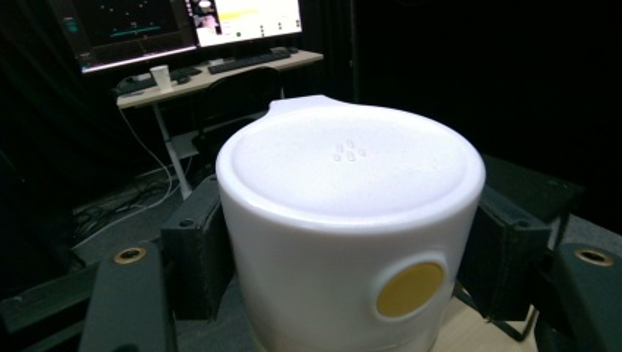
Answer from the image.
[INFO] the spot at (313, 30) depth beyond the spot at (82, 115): 0.51 metres
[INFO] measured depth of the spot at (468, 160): 0.07 metres
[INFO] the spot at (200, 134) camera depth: 1.60 metres
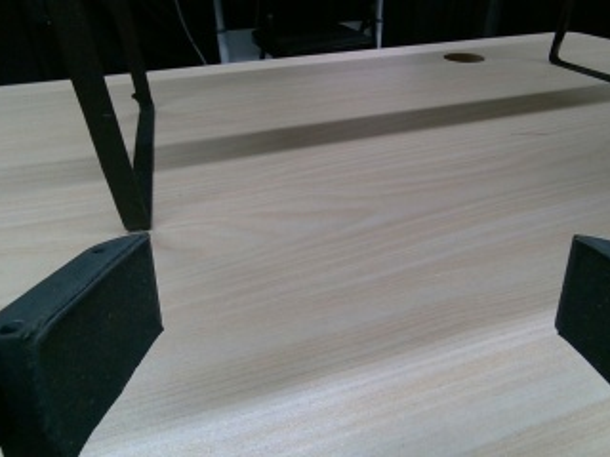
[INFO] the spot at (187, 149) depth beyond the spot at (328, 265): 0.11 metres
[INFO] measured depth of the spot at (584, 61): 0.47 metres
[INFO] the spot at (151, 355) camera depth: 0.15 metres
